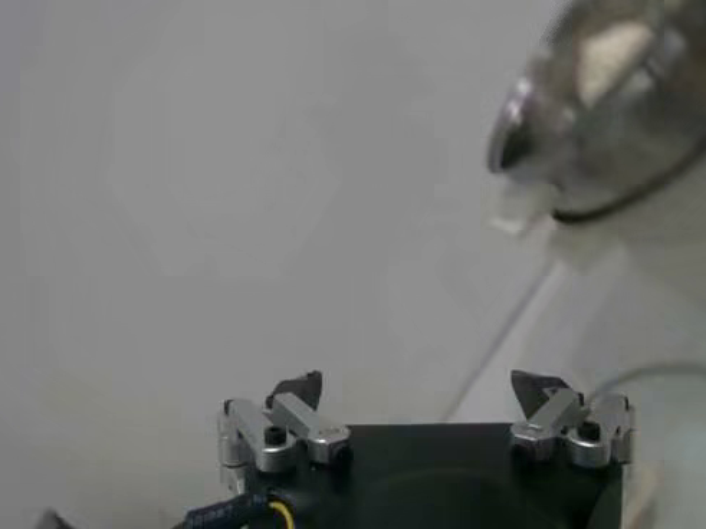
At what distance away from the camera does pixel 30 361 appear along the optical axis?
73.3cm

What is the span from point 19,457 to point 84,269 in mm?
322

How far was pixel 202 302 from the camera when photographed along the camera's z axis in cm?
71.1

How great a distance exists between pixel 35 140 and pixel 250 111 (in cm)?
29.3

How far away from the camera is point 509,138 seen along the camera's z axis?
0.450 metres

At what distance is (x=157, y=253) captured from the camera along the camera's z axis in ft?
2.292

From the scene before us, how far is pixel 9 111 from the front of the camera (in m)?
0.667

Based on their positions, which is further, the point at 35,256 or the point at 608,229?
the point at 35,256

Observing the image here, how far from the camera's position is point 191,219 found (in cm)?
68.8

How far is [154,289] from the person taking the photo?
70.9 centimetres

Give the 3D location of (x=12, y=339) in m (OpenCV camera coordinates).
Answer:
(-0.496, 0.110, 0.727)

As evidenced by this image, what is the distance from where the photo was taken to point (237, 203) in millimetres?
682

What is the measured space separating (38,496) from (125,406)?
0.693 feet

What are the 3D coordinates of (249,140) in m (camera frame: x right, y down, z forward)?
(-0.141, -0.171, 0.665)

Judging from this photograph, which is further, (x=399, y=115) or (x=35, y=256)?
(x=35, y=256)

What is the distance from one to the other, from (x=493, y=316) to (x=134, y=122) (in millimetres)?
582

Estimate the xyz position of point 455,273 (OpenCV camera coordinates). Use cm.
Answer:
(15.4, 1.4, 69.8)

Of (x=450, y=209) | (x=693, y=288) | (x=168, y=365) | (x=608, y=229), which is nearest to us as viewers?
(x=608, y=229)

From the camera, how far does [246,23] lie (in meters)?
0.638

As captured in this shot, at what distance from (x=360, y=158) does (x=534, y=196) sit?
36.3cm

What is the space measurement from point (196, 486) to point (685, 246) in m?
0.758

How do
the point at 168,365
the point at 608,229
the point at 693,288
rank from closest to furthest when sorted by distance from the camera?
the point at 608,229 < the point at 693,288 < the point at 168,365

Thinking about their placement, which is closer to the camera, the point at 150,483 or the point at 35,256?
the point at 35,256
